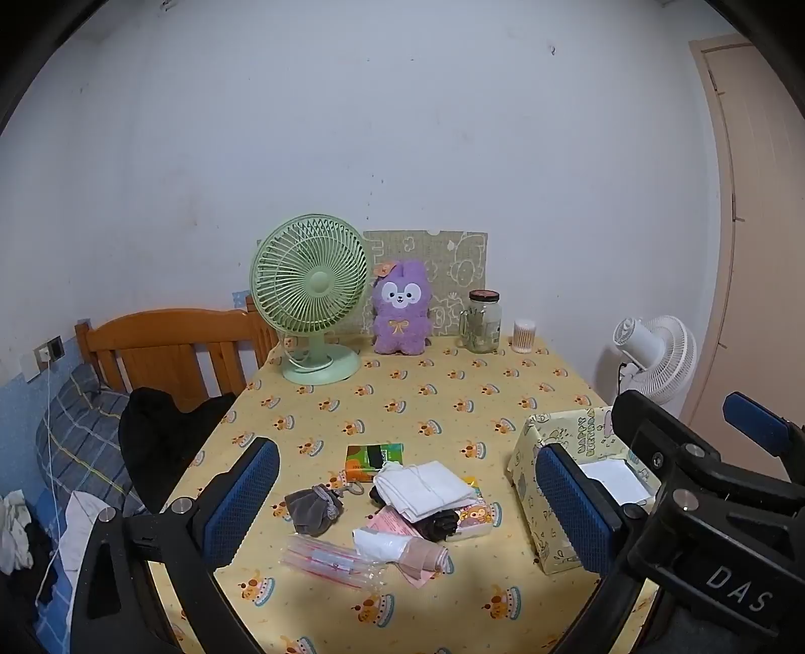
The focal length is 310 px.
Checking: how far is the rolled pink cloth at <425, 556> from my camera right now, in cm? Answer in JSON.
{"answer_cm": 22.7}
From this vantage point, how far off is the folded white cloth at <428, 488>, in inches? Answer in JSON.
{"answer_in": 11.2}
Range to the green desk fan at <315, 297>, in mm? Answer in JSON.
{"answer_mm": 496}
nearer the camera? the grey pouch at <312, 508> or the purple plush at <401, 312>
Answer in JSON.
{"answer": "grey pouch"}
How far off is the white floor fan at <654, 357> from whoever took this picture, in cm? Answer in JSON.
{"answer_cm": 68.4}
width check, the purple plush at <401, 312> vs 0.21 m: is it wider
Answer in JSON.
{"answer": false}
